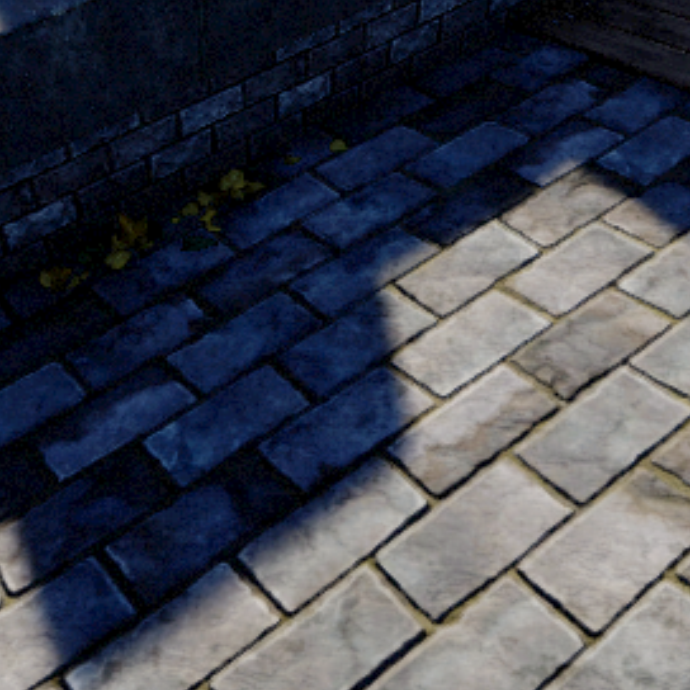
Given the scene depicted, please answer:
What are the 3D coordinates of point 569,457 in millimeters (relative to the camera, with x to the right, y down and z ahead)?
(692, 370, 2891)

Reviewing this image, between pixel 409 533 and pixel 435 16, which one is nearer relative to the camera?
pixel 409 533

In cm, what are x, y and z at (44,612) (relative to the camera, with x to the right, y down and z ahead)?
(-92, 82, 233)

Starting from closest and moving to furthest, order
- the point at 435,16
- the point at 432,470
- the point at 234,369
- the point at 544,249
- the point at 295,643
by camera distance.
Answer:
the point at 295,643
the point at 432,470
the point at 234,369
the point at 544,249
the point at 435,16

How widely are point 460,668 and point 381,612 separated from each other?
0.25 m

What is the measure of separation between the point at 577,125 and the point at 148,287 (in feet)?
7.57

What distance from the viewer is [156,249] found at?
11.6ft

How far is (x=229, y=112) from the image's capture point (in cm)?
377

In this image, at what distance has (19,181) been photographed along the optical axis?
3113 mm

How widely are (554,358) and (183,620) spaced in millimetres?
1674

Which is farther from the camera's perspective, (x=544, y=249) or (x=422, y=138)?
(x=422, y=138)

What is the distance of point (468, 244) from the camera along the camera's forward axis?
3640mm

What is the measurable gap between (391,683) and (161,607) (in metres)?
0.69

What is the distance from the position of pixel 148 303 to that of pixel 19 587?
4.41ft

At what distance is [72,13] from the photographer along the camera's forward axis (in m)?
2.89

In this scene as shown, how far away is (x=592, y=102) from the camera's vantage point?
4.49 meters

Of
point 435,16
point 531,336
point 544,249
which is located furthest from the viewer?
point 435,16

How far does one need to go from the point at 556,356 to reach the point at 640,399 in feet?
1.03

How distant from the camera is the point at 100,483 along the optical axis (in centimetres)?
269

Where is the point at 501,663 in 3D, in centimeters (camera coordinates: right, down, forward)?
(40, 87, 237)

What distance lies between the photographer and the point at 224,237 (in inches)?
144

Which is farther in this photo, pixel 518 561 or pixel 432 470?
pixel 432 470

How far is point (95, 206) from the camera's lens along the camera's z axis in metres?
3.48
